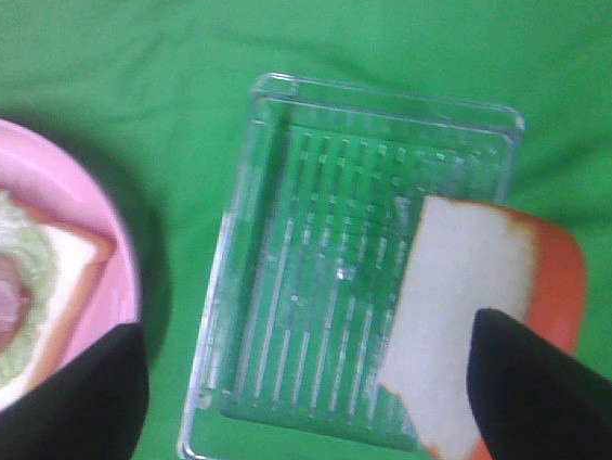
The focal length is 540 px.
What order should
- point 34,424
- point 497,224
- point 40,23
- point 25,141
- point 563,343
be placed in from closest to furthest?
point 34,424, point 563,343, point 497,224, point 25,141, point 40,23

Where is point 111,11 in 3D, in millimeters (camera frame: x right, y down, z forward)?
(-115, -129, 317)

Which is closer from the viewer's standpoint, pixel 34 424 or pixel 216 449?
pixel 34 424

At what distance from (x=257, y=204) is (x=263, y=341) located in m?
0.079

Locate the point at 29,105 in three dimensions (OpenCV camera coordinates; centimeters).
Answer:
(-16.4, -7.4, 32.1)

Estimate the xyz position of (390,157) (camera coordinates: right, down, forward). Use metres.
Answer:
(0.048, -0.041, 0.309)

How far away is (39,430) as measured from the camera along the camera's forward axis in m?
0.077

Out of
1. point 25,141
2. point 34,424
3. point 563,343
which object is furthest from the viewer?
point 25,141

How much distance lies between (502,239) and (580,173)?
13.5 cm

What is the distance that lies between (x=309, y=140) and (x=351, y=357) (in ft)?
0.415

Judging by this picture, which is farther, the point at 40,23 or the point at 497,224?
the point at 40,23

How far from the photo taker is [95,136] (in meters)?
0.319

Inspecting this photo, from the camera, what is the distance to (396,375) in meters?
0.292

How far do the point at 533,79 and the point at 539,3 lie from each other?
42 millimetres

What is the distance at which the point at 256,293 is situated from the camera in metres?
0.314

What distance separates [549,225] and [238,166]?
179mm

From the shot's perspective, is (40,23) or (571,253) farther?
(40,23)

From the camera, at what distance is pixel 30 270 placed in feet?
0.970

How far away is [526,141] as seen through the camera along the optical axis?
30.4cm

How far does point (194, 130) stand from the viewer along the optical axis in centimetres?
31.5

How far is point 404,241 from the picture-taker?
1.013 ft

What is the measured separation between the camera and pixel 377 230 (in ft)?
1.016

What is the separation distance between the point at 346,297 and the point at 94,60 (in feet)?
0.665
